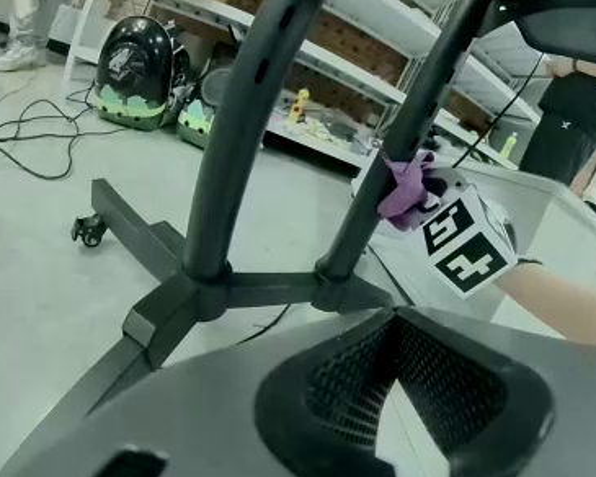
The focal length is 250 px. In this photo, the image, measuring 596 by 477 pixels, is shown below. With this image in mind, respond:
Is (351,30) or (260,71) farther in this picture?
(351,30)

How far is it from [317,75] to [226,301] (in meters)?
1.79

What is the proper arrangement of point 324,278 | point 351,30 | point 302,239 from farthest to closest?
point 351,30 → point 302,239 → point 324,278

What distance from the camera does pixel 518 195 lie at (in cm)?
31.6

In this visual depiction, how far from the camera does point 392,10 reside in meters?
0.88

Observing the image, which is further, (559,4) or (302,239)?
(302,239)

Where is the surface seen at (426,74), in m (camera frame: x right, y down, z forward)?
(0.152, -0.209, 0.237)

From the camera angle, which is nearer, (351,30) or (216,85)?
(216,85)

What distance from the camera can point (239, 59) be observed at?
0.19 metres

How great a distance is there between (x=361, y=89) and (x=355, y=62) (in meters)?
0.22

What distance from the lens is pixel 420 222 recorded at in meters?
0.28

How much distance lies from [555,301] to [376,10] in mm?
1592

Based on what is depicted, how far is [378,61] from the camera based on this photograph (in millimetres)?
1507

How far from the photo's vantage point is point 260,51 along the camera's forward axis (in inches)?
7.06

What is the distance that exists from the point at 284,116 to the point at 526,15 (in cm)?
139.1

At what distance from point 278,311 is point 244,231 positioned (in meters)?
0.27

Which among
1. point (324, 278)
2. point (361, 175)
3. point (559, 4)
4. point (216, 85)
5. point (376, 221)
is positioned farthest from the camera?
point (361, 175)

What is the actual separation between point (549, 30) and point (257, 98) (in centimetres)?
40.5

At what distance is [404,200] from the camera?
0.29 m

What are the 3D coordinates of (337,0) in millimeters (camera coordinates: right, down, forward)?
(124, -1487, 1133)

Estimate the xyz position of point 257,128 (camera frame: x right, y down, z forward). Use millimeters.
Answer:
(-42, -100, 223)

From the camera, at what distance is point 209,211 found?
0.866 feet

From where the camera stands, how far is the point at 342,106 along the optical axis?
1.72 m
